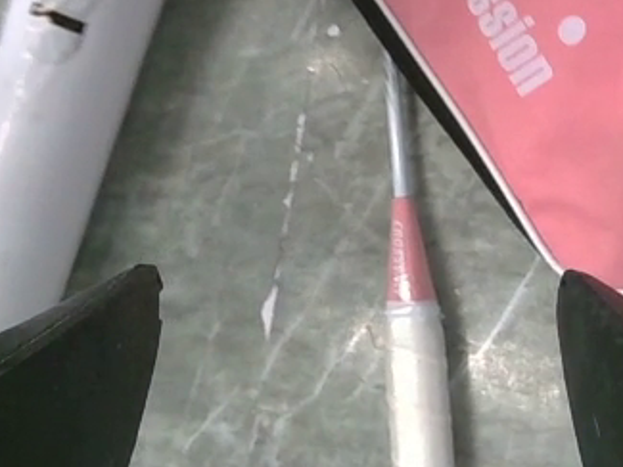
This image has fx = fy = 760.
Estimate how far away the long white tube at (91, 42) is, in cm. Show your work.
Real size ~ 6.4 cm
Edge pixels: (6, 13), (140, 59)
Apparent size = sqrt((140 - 6)**2 + (59 - 13)**2) = 142 px
Depth = focal length * real size / apparent size = 760 * 6.4 / 142 = 34.3 cm
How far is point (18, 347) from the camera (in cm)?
10.1
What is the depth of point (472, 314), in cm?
32.6
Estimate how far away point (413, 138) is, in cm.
34.1
